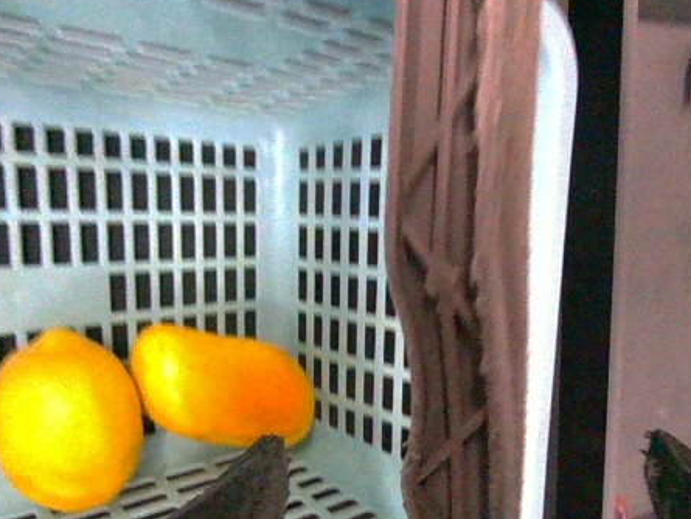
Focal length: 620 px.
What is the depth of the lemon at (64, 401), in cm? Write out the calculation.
Actual size ≈ 8.6 cm
Endpoints: (64, 330), (64, 510)
Apparent size = 510 − 330 = 180 px
Distance = focal length × actual size ÷ apparent size = 620 × 8.6 ÷ 180 = 29.6 cm
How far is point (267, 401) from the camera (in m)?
0.35
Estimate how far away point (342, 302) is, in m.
0.37
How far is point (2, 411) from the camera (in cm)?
27.8
